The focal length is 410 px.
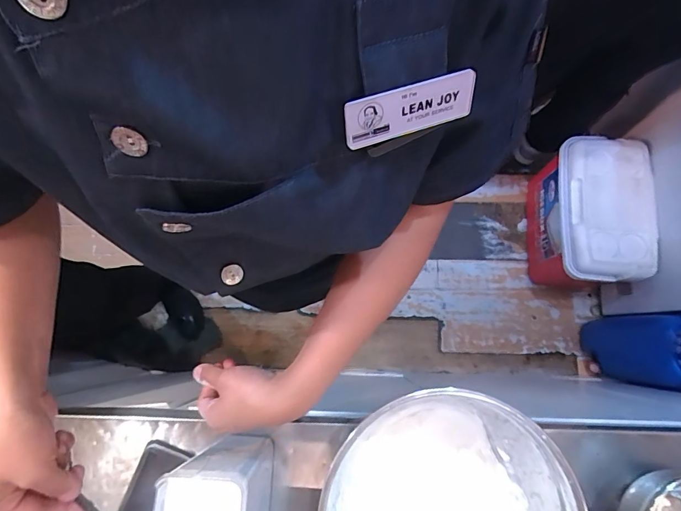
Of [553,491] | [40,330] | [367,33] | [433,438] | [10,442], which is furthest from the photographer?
[433,438]

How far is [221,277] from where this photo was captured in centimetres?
33.1

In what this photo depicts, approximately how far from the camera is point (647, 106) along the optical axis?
3.554ft

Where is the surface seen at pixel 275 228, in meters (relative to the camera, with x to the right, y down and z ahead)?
(-0.040, -0.016, 0.248)

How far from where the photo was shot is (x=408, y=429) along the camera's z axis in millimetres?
513

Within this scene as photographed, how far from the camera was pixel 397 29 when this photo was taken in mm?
202

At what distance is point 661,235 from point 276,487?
1.10m

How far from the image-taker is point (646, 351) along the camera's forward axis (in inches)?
43.34

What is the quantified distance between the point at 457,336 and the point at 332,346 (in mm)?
1034

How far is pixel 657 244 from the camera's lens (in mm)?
1052

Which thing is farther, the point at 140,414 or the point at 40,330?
the point at 140,414

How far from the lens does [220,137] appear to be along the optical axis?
0.659ft

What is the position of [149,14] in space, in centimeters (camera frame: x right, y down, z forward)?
(-7.8, -9.9, 16.7)

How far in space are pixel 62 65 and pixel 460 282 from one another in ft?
4.31

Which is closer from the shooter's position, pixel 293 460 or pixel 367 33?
pixel 367 33

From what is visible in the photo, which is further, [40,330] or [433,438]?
[433,438]

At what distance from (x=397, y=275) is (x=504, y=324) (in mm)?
1058

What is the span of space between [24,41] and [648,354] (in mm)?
1380

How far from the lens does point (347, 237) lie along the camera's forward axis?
275 mm

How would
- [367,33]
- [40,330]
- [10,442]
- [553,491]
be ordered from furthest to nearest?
[553,491] > [40,330] > [10,442] > [367,33]

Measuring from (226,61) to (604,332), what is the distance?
140.2cm

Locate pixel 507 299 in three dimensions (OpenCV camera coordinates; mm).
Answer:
(539, 140, 1317)

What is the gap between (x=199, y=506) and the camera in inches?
14.65
